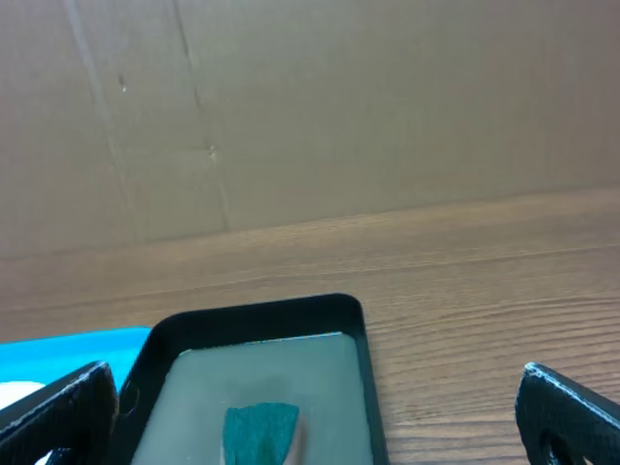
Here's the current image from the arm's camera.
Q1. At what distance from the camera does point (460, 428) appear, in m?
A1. 0.286 m.

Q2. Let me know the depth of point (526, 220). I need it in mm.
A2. 541 mm.

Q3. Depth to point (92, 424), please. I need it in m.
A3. 0.086 m.

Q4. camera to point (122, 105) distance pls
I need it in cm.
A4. 58.3 cm.

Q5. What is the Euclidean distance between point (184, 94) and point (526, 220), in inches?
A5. 19.2 in.

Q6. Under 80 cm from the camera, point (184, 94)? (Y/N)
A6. Y.

